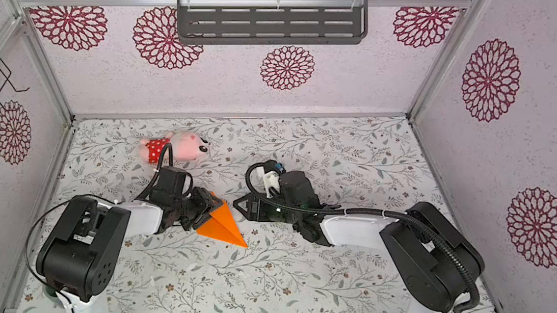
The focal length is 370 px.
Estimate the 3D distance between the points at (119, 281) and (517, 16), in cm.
112.5
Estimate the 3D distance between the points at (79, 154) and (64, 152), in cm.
7.2
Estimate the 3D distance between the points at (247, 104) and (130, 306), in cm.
73.3
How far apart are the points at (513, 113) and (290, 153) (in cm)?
56.6
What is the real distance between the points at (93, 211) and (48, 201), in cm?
57.1
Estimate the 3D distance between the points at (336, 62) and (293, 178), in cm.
53.8
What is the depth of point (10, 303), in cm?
87.2
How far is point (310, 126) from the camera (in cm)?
122.2
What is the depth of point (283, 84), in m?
1.200
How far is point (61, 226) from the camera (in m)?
0.533
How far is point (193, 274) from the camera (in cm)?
89.8
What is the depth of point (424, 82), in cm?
117.5
